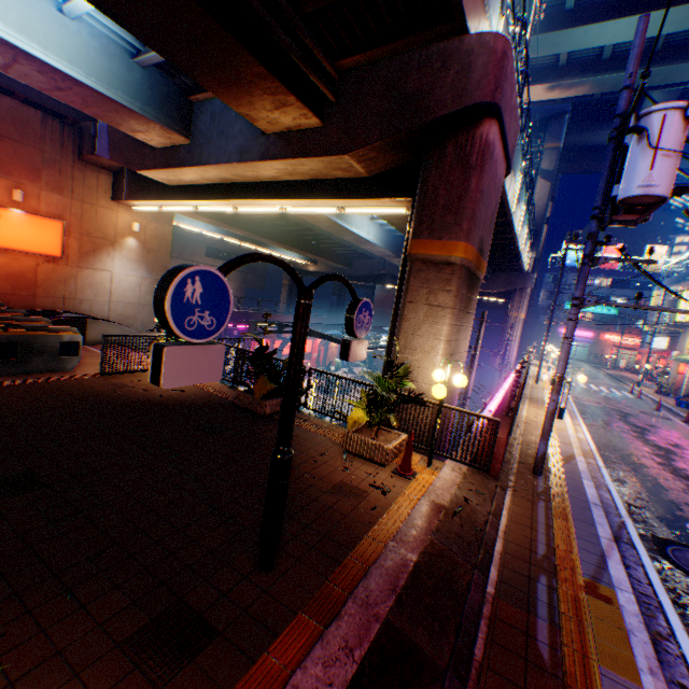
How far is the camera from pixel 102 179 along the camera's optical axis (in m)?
16.3

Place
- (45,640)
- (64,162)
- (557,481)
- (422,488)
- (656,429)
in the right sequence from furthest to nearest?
(656,429)
(64,162)
(557,481)
(422,488)
(45,640)

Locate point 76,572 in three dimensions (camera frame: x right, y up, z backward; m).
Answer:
(-2.72, -2.32, -3.51)

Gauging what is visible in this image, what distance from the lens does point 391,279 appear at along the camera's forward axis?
4375 cm

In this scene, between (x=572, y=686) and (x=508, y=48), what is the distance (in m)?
10.4

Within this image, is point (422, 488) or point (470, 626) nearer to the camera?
point (470, 626)

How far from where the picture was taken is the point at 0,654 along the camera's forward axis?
2.69 meters

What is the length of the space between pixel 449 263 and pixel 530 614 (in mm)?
6613

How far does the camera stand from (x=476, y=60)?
7.23 metres

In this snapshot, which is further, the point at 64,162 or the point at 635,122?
the point at 64,162

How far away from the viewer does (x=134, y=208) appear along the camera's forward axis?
17.1m

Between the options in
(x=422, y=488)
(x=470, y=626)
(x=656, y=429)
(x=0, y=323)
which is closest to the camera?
(x=470, y=626)

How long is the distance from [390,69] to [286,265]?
25.4 feet

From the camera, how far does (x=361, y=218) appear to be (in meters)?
22.4

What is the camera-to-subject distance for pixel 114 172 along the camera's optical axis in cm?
1653

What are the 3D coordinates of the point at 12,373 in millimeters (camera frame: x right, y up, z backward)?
(-8383, -720, -8695)

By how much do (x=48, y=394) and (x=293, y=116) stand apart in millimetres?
8979

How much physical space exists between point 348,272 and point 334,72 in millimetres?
36656

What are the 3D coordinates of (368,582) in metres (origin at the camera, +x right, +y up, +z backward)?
(0.27, -2.69, -3.88)

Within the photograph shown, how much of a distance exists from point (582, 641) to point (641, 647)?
70cm

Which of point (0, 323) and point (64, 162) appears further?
point (64, 162)

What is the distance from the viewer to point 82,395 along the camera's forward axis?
8141 mm

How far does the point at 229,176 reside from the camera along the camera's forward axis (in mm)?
11945
